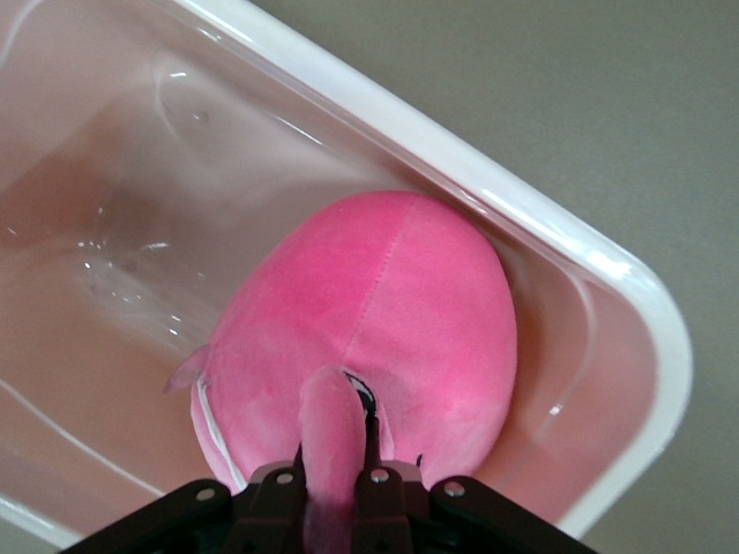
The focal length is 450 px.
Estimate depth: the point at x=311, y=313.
18.2 centimetres
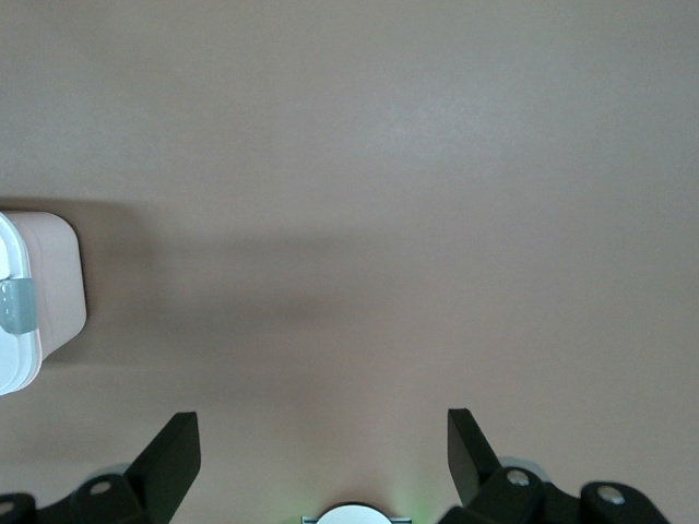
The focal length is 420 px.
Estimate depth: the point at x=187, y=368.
66.9 centimetres
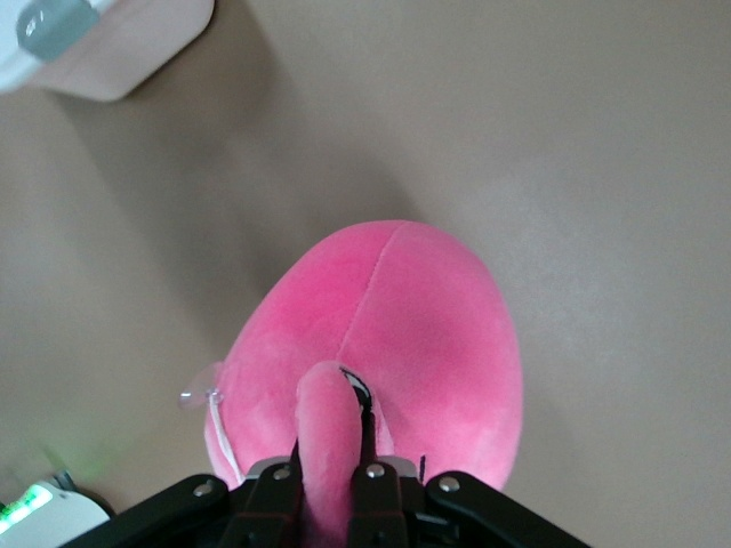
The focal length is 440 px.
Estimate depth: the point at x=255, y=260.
49.4 centimetres
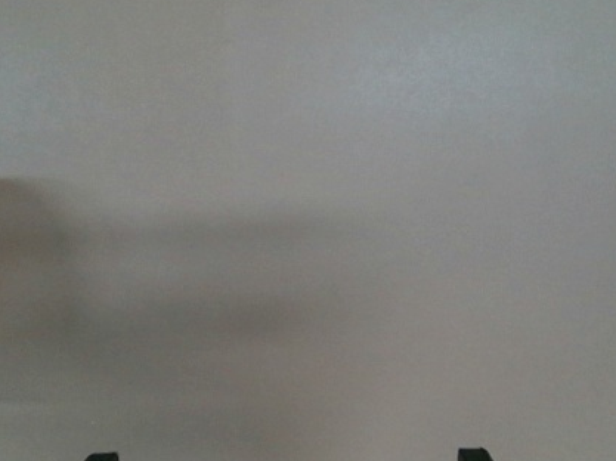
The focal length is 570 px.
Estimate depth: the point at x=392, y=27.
57.6 centimetres
